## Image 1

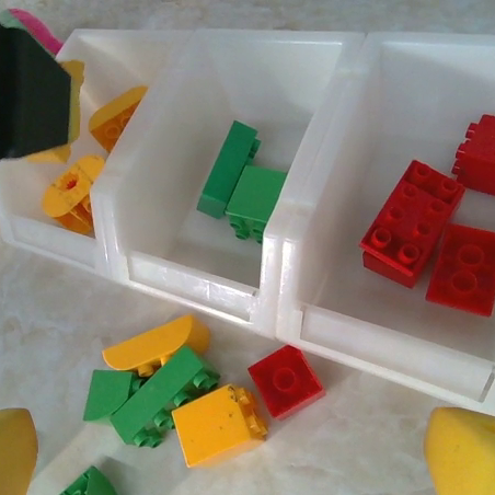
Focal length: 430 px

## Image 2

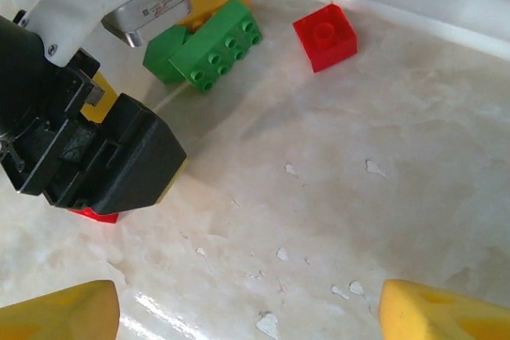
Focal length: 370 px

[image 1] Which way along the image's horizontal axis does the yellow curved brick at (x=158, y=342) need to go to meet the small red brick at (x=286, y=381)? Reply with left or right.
right
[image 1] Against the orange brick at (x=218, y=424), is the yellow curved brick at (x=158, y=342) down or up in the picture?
up
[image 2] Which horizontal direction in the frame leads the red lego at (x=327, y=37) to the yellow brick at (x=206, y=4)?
left
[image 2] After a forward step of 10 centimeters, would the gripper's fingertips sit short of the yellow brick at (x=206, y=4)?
yep
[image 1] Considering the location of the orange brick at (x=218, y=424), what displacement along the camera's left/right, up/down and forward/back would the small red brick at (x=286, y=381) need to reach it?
left by 3.8 centimeters; down by 2.1 centimeters; back by 0.9 centimeters
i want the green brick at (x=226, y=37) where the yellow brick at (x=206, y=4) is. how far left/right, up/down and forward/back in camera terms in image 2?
left by 1.5 centimeters; up by 2.7 centimeters; forward by 0.9 centimeters
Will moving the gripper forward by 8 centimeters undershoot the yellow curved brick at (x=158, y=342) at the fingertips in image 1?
yep
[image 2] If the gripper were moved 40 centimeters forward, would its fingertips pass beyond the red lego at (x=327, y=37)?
yep
